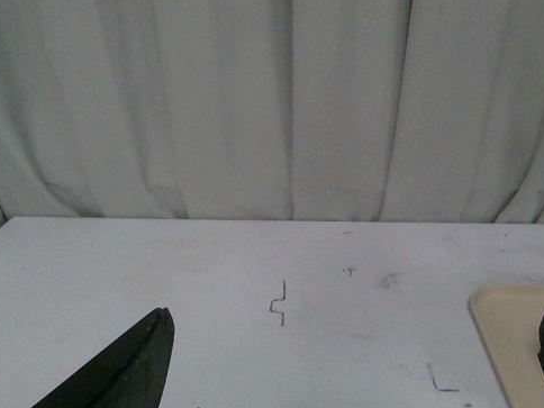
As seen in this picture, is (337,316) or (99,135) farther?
(99,135)

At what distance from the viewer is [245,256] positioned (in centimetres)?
54.7

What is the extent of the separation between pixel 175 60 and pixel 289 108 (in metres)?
0.129

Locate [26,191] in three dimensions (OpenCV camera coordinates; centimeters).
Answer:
(-32.2, -1.6, 61.3)

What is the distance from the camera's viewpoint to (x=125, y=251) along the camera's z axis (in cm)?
56.7

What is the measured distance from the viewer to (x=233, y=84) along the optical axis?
1.615ft

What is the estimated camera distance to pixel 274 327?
1.455 ft

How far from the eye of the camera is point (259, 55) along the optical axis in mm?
474

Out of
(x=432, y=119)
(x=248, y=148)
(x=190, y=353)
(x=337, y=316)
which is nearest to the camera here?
(x=190, y=353)

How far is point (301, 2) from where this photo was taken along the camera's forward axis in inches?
17.18

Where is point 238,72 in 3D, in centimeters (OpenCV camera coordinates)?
(-3.4, -13.9, 48.4)

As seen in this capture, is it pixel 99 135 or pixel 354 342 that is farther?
pixel 99 135

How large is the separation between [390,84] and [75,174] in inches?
15.92

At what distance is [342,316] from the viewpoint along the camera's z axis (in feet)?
1.485

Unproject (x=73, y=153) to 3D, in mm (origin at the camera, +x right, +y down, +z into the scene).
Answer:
(-243, -62, 571)

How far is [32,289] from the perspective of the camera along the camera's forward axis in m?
0.512

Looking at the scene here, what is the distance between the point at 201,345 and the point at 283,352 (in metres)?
0.079

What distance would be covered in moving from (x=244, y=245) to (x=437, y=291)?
0.237m

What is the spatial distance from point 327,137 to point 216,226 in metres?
0.196

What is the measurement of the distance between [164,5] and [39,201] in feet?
1.085

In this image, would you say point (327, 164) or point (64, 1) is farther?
point (327, 164)

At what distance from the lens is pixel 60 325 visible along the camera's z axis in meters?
0.462

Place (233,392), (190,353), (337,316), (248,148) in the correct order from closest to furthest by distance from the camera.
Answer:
(233,392) < (190,353) < (337,316) < (248,148)
